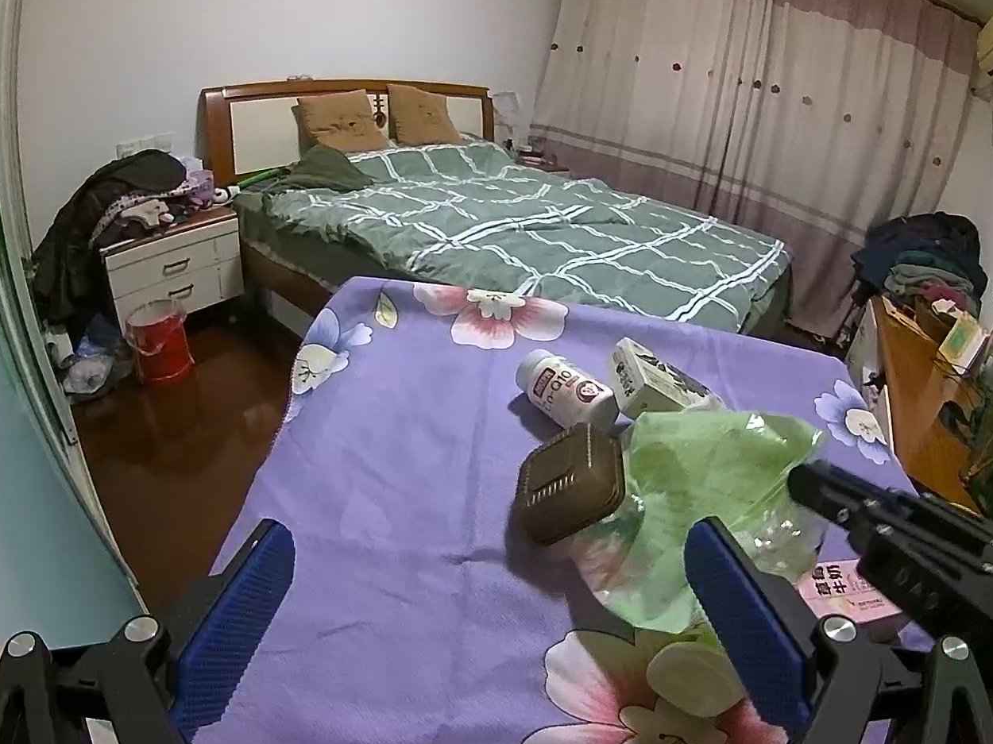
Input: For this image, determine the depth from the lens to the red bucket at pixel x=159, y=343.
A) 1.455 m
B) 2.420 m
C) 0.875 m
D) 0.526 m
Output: A
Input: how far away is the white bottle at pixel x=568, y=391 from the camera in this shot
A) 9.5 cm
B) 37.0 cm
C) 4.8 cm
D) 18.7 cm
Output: B
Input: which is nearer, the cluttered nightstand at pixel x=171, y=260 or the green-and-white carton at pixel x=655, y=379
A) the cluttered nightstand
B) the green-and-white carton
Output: B
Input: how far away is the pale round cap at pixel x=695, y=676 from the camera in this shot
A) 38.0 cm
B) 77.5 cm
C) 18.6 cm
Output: C
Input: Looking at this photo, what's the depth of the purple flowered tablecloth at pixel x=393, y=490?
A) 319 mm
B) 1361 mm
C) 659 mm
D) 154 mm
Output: A
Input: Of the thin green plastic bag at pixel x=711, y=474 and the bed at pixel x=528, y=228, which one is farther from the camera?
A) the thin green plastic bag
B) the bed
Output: B
